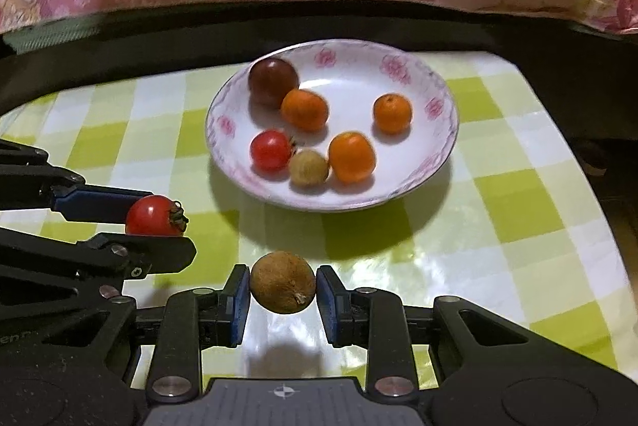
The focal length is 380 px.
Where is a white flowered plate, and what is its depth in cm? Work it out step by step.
Position in the image: (425, 80)
Endpoints: (206, 136), (458, 115)
Size in the image = sqrt((458 - 206)**2 + (136 - 115)**2) = 253 px
True size ~ 18.1 cm
Distance = focal length * true size / size in the image = 380 * 18.1 / 253 = 27.2 cm
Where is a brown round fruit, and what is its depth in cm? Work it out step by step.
Position in the image: (282, 283)
Endpoints: (283, 251), (283, 315)
Size in the image = 315 - 251 = 64 px
True size ~ 2.4 cm
Distance = focal length * true size / size in the image = 380 * 2.4 / 64 = 14.2 cm
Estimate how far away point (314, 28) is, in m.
0.345
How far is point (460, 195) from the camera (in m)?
0.246
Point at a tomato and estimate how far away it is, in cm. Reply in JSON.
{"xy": [153, 215], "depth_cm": 17.0}
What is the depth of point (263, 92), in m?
0.294
